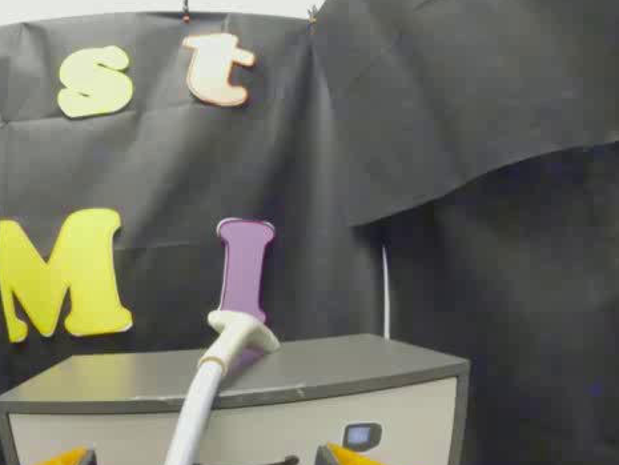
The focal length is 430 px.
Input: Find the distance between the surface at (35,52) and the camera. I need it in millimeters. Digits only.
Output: 898
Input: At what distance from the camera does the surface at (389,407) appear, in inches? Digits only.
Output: 16.9
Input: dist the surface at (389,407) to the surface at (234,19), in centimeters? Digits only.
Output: 118.8
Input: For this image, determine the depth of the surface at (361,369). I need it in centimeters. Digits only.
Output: 46.7
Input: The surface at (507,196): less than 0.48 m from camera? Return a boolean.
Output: False
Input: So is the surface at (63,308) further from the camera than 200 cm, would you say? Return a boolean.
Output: False
